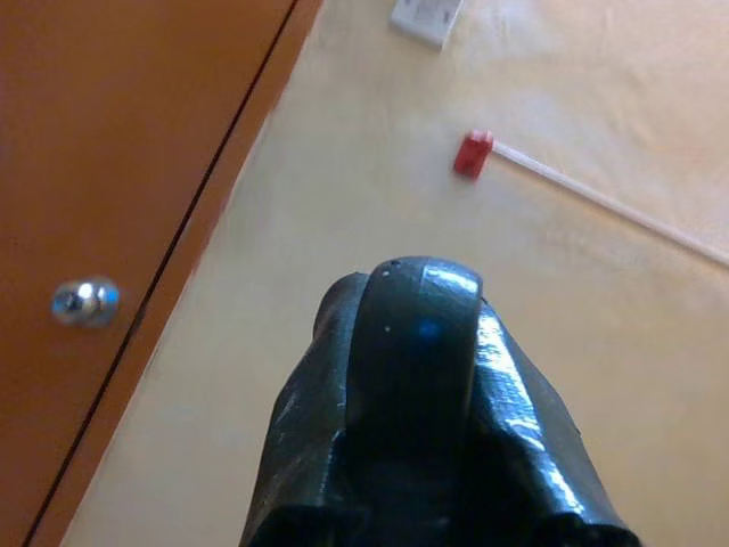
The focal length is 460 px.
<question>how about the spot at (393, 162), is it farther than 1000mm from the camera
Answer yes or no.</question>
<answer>No.</answer>
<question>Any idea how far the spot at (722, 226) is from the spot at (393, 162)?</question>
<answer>474mm.</answer>
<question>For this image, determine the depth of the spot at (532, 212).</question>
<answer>612mm.</answer>
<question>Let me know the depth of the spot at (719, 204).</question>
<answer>647mm.</answer>
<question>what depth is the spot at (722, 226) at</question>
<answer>643mm.</answer>
